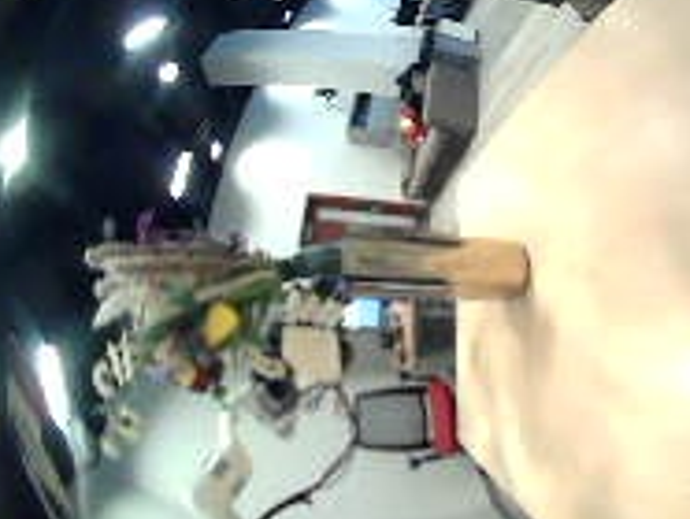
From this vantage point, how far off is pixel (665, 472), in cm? 8.2 centimetres.
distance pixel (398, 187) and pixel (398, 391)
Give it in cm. 326.8 centimetres.
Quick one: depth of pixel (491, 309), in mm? 487 millimetres.
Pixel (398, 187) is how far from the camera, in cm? 435.5 centimetres.
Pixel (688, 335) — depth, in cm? 9.3 centimetres.
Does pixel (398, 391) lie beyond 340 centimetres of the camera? No.
